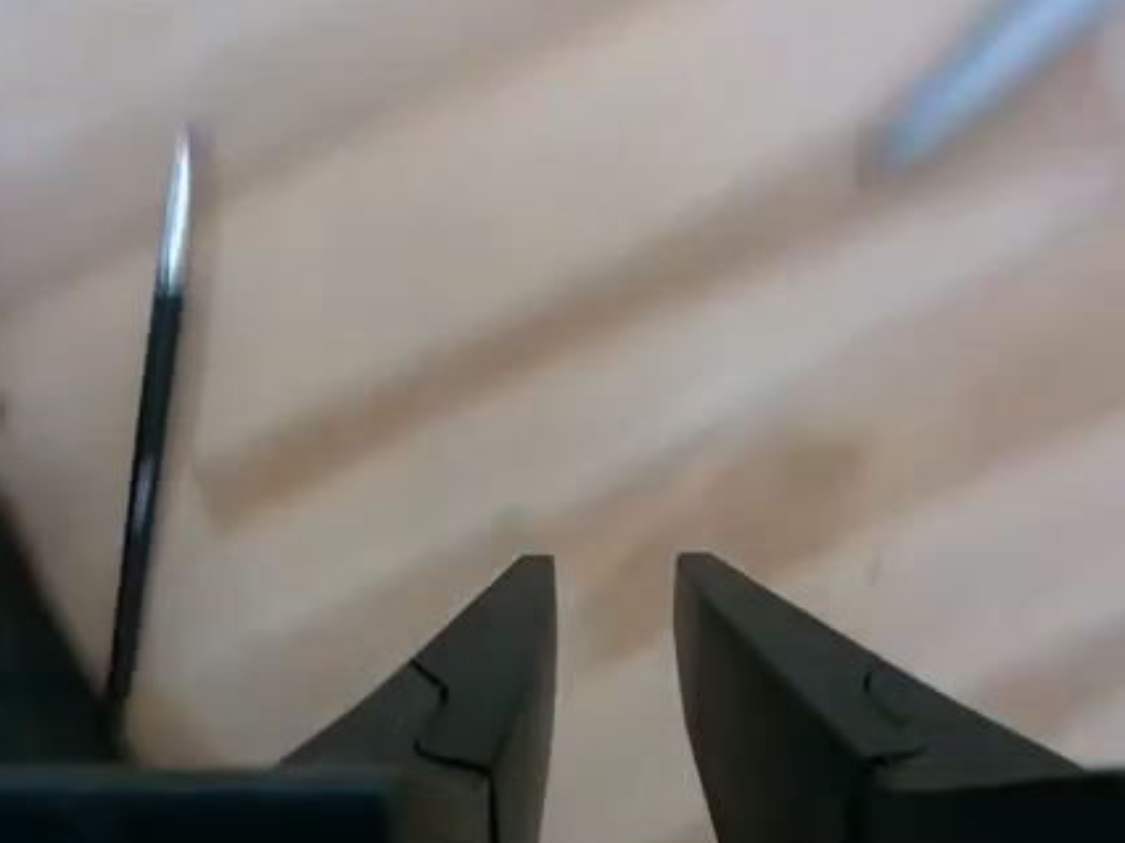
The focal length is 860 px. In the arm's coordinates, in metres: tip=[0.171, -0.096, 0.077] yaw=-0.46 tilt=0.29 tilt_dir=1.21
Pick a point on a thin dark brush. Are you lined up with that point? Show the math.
Thin dark brush: at (157, 405)
Spot straight below the gripper: (597, 493)
Error right in the image ≈ -0.105 m
Error up in the image ≈ 0.022 m
Image right, in the arm's axes = (cos(yaw), sin(yaw)) = (cos(-0.46), sin(-0.46)) = (0.896, -0.444)
Image up, in the arm's axes = (-sin(yaw), cos(yaw)) = (0.444, 0.896)
Move = error right × image right + error up × image up = -0.105 × (0.896, -0.444) + 0.022 × (0.444, 0.896) = (-0.084, 0.066) m
Target = tip + move = (0.171, -0.096) + (-0.084, 0.066) = (0.087, -0.030) m
Distance to move = √((-0.084)² + 0.066²) = 0.107 m
Lined up (within 0.02 m)? 0.107 ≥ 0.02, so no
